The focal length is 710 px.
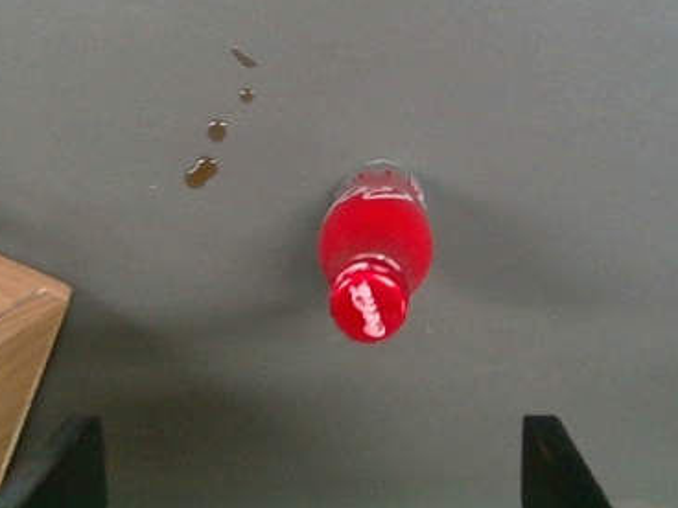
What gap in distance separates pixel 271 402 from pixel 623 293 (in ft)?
0.76

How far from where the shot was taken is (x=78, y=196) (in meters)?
0.44

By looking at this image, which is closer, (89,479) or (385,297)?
(89,479)

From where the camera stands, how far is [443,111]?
411 mm

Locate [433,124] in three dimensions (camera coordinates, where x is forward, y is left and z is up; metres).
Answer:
(0.414, -0.056, 0.077)

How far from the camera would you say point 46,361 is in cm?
45.8

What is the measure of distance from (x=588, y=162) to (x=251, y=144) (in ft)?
0.66

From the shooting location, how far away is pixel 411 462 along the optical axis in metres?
0.47

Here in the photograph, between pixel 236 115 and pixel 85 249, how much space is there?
5.06 inches

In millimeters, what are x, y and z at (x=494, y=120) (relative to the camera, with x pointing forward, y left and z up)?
(411, -92, 79)

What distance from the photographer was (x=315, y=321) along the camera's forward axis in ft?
1.48

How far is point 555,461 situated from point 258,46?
1.103ft

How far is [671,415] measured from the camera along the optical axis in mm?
455

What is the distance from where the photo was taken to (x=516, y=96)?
407 mm

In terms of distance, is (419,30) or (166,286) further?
(166,286)

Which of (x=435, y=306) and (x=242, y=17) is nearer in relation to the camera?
(x=242, y=17)

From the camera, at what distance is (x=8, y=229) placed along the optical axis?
17.51 inches

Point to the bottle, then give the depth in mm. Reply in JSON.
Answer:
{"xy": [374, 247], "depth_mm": 273}
